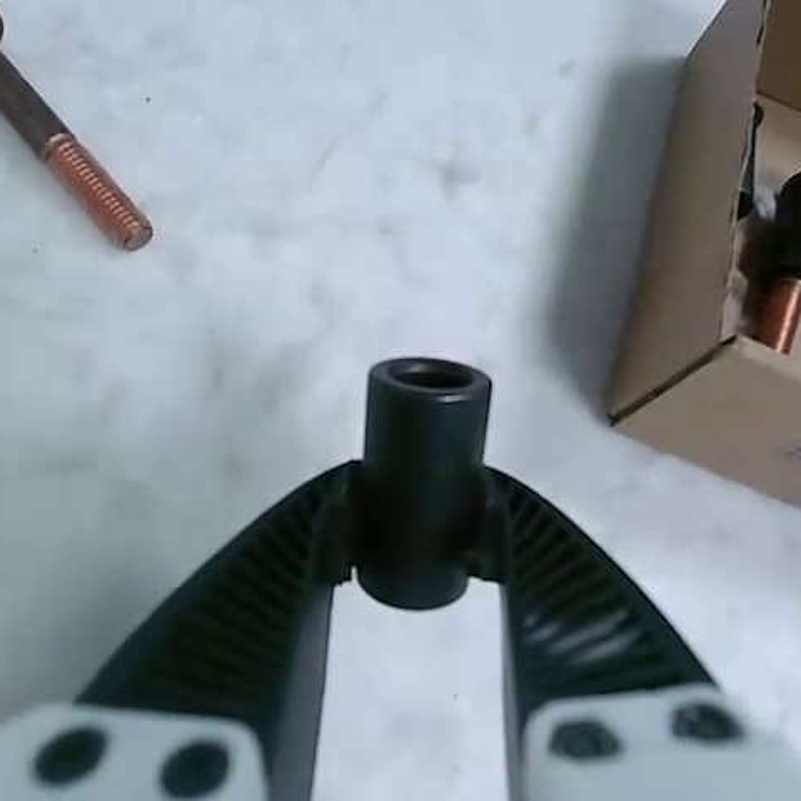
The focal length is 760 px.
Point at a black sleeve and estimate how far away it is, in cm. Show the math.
Position in the image: (426, 439)
Edge pixels: (409, 608), (432, 358)
Size in the image = √((432 - 409)² + (608 - 358)²) = 251 px
True size ≈ 4.1 cm
Depth = focal length · true size / size in the image = 760 · 4.1 / 251 = 12.4 cm
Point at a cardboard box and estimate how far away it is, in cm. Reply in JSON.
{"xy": [673, 251], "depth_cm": 19.5}
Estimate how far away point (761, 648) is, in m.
0.175
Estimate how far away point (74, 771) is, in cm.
7.2
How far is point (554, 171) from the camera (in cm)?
22.4
